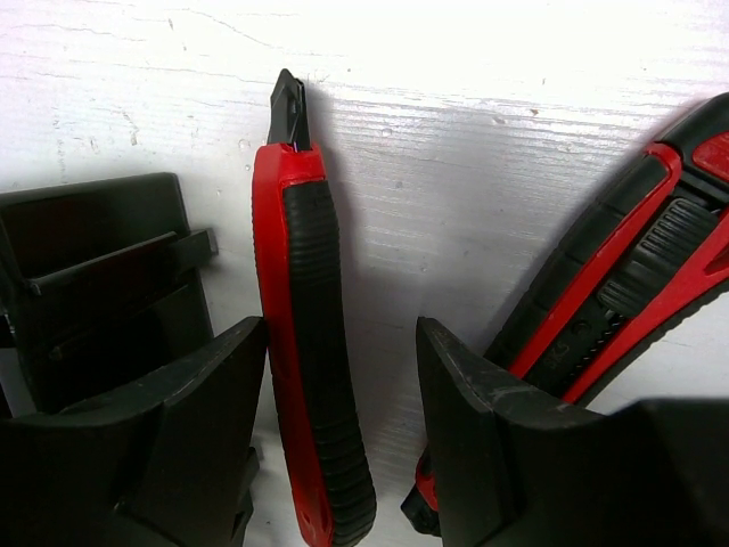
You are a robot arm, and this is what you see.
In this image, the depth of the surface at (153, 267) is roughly 13 centimeters.
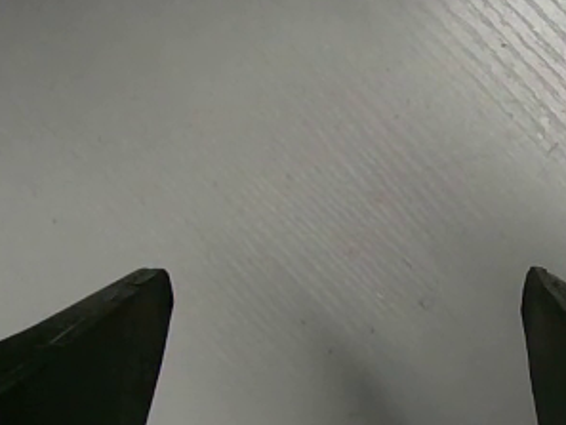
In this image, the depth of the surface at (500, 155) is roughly 24 centimeters.
